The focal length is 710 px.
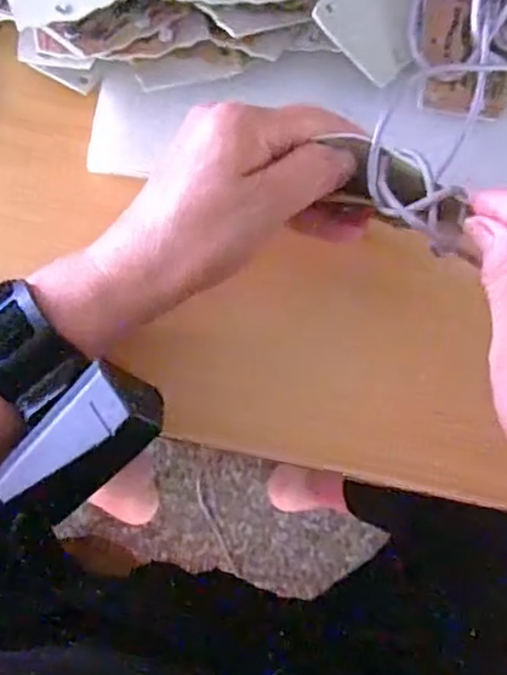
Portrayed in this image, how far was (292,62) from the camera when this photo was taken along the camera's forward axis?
1.170 feet

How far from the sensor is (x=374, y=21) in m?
0.36

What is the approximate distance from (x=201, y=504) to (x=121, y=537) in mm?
122

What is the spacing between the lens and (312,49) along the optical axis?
1.177ft

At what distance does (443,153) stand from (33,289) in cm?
20.9

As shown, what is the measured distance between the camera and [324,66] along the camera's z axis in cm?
35.9

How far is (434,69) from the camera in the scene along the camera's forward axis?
36.3 centimetres

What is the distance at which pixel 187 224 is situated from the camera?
272 millimetres

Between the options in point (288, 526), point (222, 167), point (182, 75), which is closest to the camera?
point (222, 167)

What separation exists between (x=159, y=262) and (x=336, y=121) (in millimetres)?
95

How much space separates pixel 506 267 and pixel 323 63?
6.04 inches

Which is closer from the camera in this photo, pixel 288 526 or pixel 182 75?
pixel 182 75

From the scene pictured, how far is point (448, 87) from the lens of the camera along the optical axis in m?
0.36

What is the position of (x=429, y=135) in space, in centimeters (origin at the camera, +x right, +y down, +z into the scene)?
(8.5, -10.0, 35.6)

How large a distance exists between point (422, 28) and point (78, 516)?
0.82 meters

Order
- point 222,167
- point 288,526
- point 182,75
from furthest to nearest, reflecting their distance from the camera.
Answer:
point 288,526 → point 182,75 → point 222,167

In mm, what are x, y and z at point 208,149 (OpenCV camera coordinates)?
(-18, -73, 272)

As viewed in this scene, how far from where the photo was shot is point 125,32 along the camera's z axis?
1.096 ft

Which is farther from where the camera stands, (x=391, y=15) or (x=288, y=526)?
(x=288, y=526)

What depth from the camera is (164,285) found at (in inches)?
10.99

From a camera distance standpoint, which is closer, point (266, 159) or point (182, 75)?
point (266, 159)

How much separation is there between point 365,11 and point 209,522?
0.79m

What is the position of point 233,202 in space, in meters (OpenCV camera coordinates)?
(-0.009, -0.052, 0.269)
